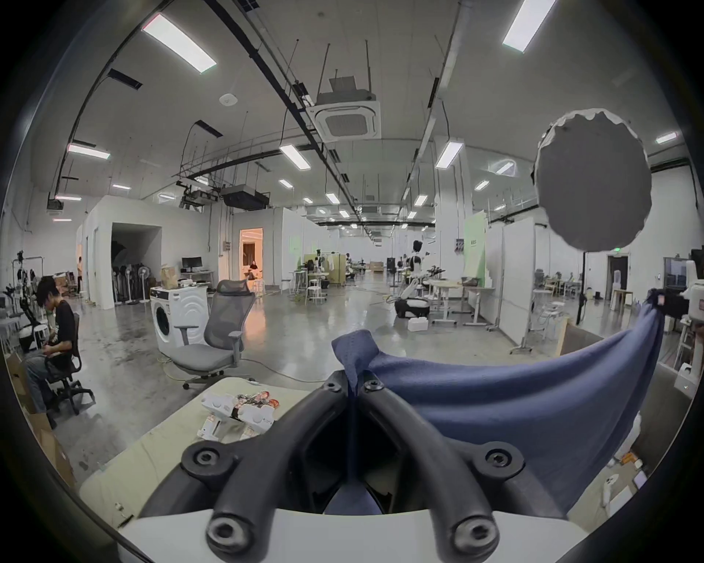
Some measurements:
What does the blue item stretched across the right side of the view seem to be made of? It seems to be made of soft woven fabric.
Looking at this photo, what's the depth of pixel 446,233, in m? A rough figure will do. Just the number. 5.3
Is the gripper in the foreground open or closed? Closed, on blue material
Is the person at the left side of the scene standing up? No, the person is seated on a chair.
